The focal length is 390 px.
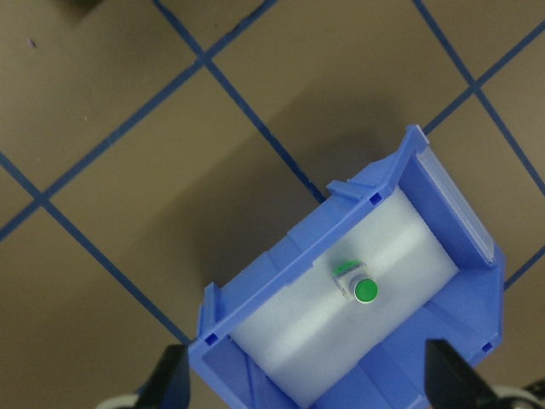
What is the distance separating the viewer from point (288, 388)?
48.8 cm

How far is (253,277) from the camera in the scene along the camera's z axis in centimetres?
41.8

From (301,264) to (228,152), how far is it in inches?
6.94

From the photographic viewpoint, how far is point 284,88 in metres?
0.46

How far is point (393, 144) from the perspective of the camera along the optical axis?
1.592 feet

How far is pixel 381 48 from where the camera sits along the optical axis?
46.8 cm

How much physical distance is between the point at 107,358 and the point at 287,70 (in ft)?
1.32

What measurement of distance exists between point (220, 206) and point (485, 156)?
1.127 feet

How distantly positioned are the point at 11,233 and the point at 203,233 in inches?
8.35

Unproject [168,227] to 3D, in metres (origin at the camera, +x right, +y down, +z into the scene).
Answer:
(-0.126, 0.027, 0.461)

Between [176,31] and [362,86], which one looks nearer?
[176,31]

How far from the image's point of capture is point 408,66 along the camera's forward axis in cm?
47.5

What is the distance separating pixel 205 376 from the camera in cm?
34.7

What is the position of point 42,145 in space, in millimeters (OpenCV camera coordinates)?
(-256, -64, 431)

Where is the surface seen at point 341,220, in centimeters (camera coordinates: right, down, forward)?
(5.8, 1.5, 35.2)

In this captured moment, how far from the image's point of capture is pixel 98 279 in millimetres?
458

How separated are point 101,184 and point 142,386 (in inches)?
9.85

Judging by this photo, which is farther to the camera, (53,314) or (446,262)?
(446,262)

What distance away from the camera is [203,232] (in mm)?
467

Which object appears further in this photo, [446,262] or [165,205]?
[446,262]

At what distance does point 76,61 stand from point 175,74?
0.10 meters
